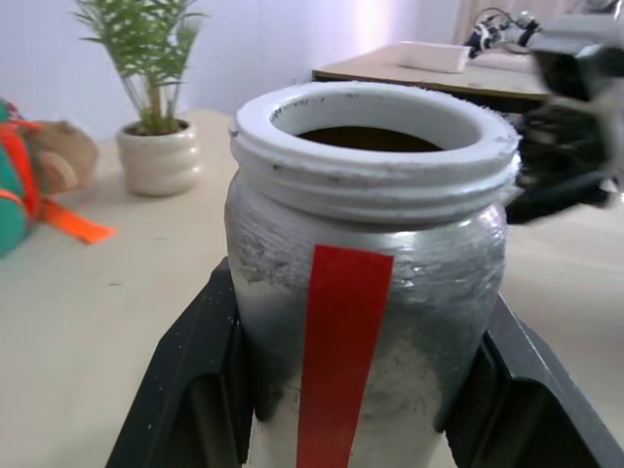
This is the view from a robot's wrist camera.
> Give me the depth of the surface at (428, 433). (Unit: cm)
6.8
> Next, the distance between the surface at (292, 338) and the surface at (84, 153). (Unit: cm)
45.1
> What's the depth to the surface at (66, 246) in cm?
38.0
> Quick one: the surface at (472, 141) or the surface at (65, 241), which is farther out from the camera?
surface at (65, 241)
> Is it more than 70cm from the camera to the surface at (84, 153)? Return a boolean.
False
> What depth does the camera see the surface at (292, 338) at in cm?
5.7
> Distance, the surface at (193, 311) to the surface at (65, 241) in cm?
39.5
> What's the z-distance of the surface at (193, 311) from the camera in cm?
6.7
